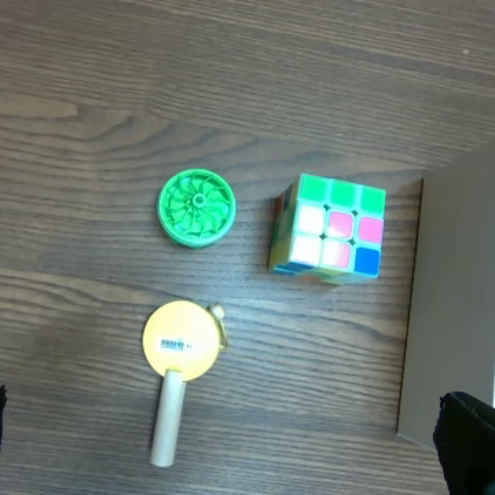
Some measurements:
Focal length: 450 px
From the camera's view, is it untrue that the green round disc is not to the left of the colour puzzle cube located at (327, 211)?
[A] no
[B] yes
[B] yes

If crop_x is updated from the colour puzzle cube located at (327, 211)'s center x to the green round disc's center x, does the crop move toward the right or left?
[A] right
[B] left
[B] left

